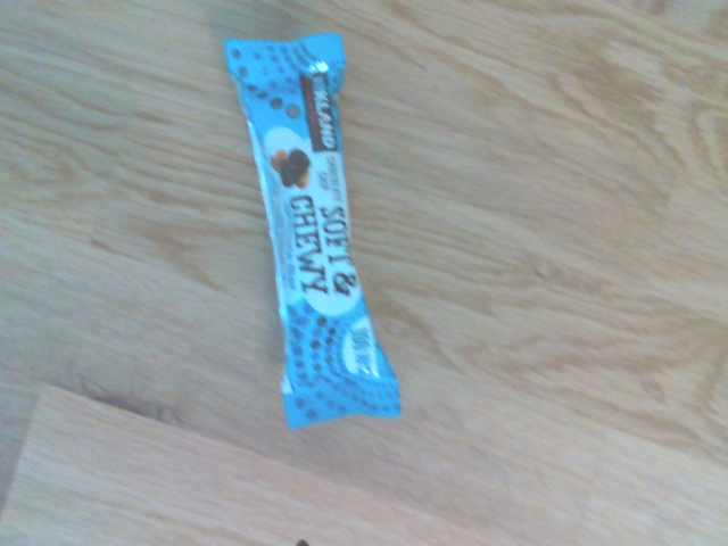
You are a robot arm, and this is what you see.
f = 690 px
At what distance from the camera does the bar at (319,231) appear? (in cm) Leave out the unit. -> 24.1
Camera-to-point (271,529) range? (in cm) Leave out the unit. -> 25.3
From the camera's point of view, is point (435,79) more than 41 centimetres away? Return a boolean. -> False
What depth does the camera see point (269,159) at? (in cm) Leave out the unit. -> 24.2
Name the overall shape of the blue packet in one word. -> Rectangular
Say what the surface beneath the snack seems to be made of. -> It seems to be made of wood or a wood-look laminate.
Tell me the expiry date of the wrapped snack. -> I can't tell its expiry date from this photo.
